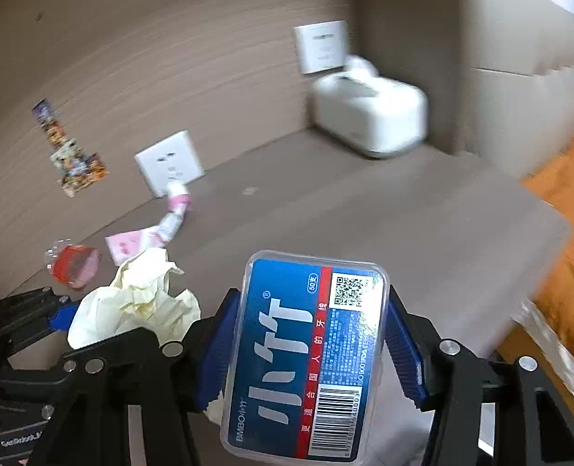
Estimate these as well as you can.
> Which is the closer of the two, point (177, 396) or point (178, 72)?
point (177, 396)
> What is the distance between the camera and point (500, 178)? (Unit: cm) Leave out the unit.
30.2
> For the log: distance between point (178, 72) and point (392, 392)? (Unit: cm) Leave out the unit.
44.7
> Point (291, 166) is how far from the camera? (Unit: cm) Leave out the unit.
40.9
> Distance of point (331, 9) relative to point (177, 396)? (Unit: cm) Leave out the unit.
51.2
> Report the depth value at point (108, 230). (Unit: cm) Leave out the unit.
41.0
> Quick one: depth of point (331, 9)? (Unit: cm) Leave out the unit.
35.3
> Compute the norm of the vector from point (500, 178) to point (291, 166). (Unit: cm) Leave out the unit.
30.6
